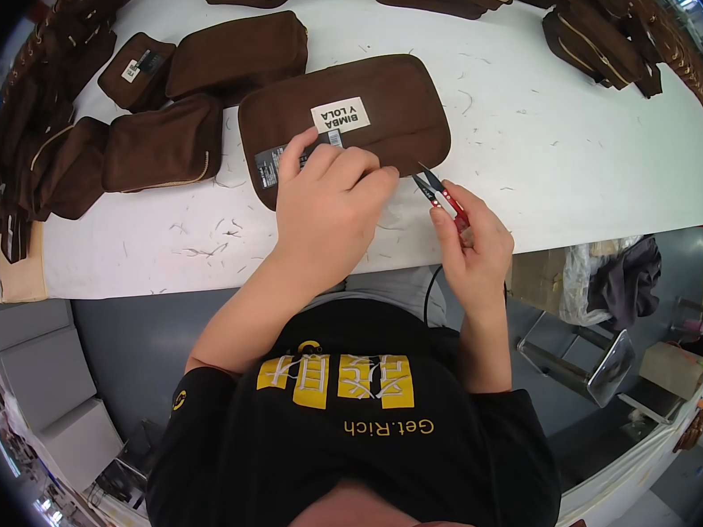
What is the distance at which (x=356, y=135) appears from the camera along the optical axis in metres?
0.235

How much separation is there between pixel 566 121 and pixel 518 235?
23.9 centimetres

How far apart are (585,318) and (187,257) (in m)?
0.761

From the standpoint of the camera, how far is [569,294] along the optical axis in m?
0.452

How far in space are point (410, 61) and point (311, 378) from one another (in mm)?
331

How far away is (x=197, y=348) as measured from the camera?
29.4 cm

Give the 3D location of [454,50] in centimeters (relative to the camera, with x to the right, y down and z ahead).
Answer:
(15.3, -32.9, 30.3)

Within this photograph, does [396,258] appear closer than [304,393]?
No

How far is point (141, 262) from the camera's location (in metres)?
0.333

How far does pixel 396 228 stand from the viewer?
0.327 m

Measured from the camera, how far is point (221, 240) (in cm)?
32.6

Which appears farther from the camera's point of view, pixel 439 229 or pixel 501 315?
pixel 501 315

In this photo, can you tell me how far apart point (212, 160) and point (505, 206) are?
0.388 metres

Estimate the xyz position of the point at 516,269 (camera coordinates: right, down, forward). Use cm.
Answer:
(49.7, 2.0, 72.0)

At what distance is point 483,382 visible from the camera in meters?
0.301

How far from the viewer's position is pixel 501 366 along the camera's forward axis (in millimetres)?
308

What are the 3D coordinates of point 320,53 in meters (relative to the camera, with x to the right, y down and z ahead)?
(-0.050, -0.299, 0.306)

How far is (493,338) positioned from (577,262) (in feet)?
1.169

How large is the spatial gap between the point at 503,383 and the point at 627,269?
0.534 m

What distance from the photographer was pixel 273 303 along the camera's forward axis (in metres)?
0.241

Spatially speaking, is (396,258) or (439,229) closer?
(439,229)
